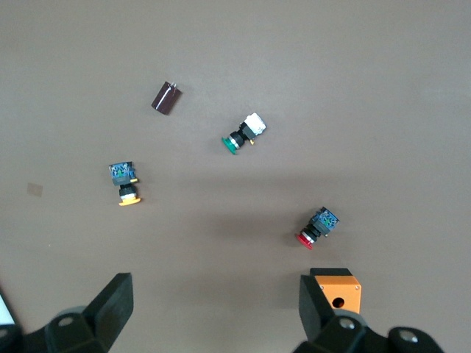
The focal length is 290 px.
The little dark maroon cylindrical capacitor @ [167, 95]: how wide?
3.2 centimeters
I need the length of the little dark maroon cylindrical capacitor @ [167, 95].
5.5 centimeters
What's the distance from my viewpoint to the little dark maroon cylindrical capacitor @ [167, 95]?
49.4 centimeters
